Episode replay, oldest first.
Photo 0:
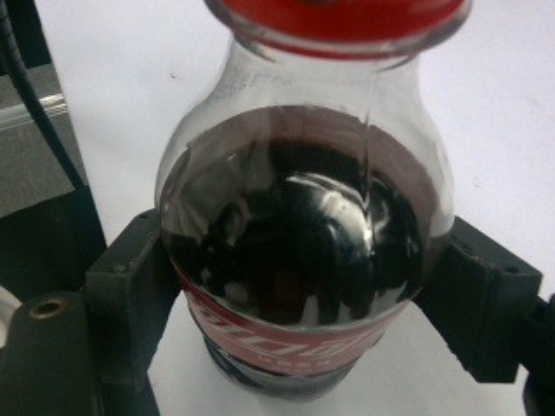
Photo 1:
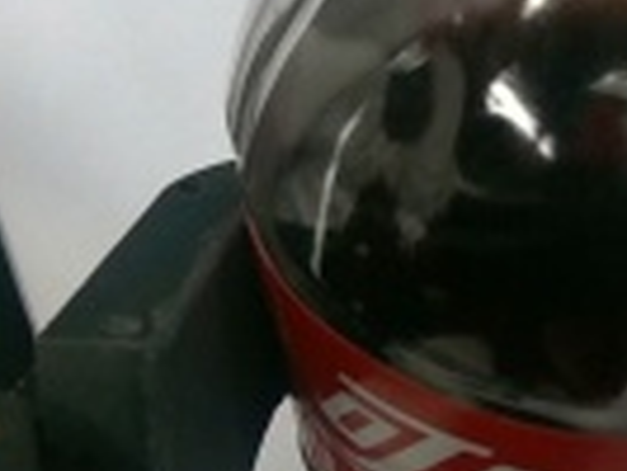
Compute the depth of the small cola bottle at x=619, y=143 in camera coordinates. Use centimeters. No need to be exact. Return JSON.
{"value_cm": 6}
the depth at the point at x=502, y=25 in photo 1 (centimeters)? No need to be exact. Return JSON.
{"value_cm": 7}
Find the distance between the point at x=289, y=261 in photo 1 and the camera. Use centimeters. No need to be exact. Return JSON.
{"value_cm": 8}
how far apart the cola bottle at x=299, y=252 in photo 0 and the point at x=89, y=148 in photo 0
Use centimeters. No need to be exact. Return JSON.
{"value_cm": 23}
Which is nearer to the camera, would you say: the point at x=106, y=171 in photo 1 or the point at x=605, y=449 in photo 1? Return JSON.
{"value": "point at x=605, y=449 in photo 1"}
